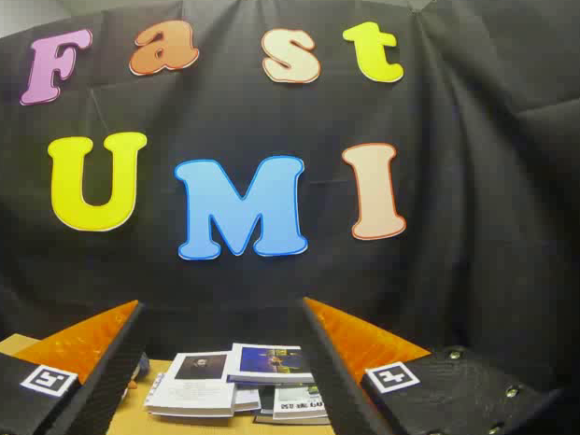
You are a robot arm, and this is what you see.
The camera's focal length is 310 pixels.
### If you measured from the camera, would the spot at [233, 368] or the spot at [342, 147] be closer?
spot at [233, 368]

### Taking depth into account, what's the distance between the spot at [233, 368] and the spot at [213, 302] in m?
0.304

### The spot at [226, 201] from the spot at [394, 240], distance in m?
0.500

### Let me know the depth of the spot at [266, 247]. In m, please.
0.808

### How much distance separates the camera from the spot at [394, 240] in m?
0.867

